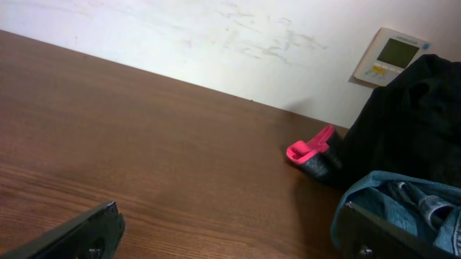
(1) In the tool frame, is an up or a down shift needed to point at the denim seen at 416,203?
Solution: down
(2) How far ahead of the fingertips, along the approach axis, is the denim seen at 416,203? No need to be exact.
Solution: 12 centimetres
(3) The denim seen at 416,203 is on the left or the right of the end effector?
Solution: right
